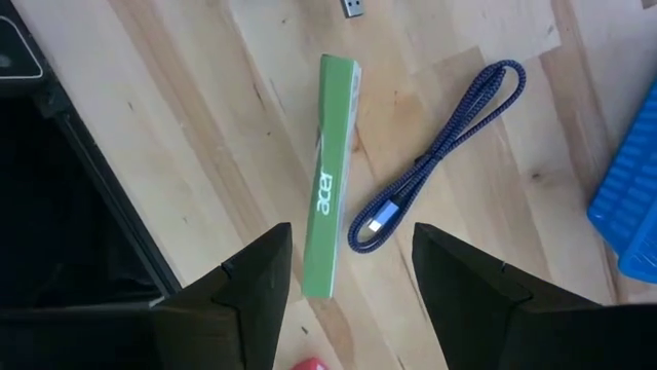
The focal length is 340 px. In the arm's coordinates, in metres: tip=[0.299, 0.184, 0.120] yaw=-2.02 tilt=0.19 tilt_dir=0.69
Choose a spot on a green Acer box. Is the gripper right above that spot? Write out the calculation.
Green Acer box: pixel (333, 222)
Where the gripper would land: (373, 160)
Gap right in the image ≈ -0.015 m
Gap up in the image ≈ -0.013 m
Image right, in the arm's axes = (cos(yaw), sin(yaw)) = (cos(-2.02), sin(-2.02)) = (-0.434, -0.901)
Image up, in the arm's axes = (-sin(yaw), cos(yaw)) = (0.901, -0.434)
Move = gap right * image right + gap up * image up = -0.015 * (-0.434, -0.901) + (-0.013) * (0.901, -0.434) = (-0.005, 0.019) m
Goal = tip + move = (0.299, 0.184) + (-0.005, 0.019) = (0.294, 0.203) m
Length of the move = sqrt((-0.005)^2 + 0.019^2) = 0.01965 m
Lined up (within 0.02 m)? 0.01965 < 0.02, so yes
